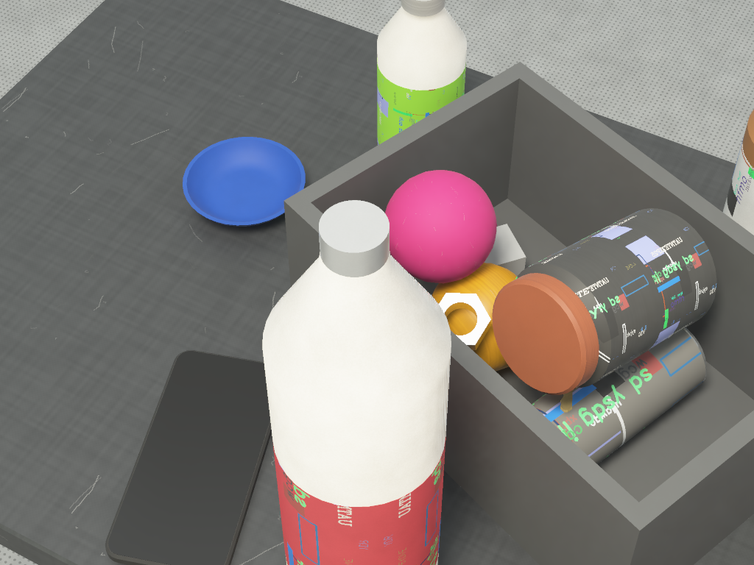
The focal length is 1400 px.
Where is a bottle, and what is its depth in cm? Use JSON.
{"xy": [358, 402], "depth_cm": 61.9}
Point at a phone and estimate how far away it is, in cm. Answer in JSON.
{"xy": [195, 465], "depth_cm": 87.0}
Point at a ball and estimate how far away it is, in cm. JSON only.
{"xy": [440, 226], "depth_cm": 83.9}
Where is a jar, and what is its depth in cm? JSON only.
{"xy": [604, 301], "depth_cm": 77.9}
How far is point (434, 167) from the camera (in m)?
0.93
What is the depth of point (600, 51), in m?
2.43
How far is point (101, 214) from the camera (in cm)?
101.7
